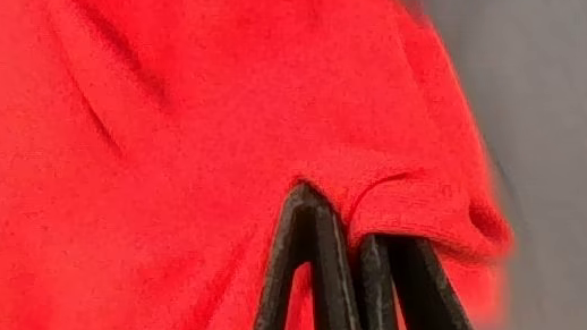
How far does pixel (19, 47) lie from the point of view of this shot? ~21 centimeters.
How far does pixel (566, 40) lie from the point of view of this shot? ~22 centimeters.
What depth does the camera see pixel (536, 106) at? ~22 centimeters.
